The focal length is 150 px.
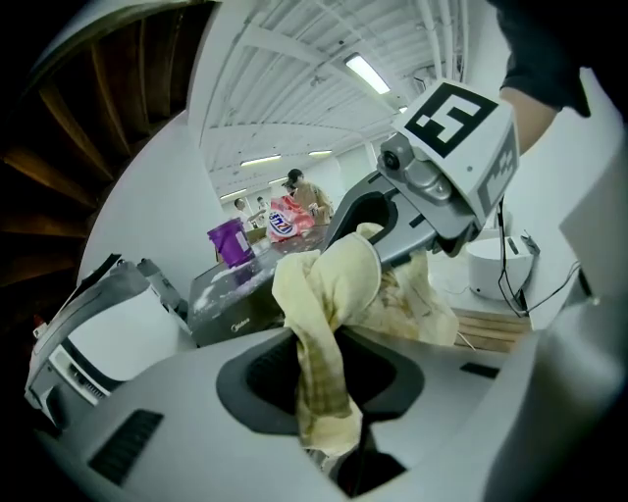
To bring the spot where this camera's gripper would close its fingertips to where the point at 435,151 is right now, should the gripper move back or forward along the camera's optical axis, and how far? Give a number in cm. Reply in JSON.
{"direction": "back", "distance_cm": 4.2}

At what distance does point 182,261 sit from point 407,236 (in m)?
1.665

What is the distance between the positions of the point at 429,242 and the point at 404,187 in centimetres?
4.8

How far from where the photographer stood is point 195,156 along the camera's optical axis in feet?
3.869

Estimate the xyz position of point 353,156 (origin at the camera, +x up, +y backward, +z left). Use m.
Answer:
(3.426, -4.580, -1.445)

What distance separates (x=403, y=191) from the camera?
10.2 cm

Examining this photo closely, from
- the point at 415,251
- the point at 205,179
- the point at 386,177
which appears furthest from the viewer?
the point at 205,179

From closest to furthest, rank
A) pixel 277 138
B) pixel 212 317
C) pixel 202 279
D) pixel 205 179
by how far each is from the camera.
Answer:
pixel 212 317 < pixel 202 279 < pixel 205 179 < pixel 277 138

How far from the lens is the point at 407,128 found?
0.259 ft

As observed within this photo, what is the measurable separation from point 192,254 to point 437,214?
1705 millimetres

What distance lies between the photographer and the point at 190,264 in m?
1.193

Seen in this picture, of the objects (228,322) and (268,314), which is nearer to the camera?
(228,322)

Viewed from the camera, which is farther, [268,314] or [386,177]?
[268,314]

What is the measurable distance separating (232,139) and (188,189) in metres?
1.768

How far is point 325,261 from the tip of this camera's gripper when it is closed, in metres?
0.047

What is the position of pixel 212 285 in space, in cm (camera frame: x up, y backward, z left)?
(-11.3, -43.8, 34.1)

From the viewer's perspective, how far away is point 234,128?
1842 mm

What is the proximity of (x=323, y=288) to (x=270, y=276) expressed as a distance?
275 mm

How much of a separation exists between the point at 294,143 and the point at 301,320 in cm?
442.3

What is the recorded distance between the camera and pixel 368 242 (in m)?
0.107

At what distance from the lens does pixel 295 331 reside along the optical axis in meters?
0.084

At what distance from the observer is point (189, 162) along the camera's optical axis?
3.724 ft

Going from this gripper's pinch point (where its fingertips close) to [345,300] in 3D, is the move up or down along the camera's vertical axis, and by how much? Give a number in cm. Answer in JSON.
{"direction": "up", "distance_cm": 2.1}

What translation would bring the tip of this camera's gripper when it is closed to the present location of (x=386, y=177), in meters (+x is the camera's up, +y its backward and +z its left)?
(0.121, -0.007, -0.058)

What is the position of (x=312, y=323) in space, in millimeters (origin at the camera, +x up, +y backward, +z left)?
(-43, -85, 0)

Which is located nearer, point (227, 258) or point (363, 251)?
point (363, 251)

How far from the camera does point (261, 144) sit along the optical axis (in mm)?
2803
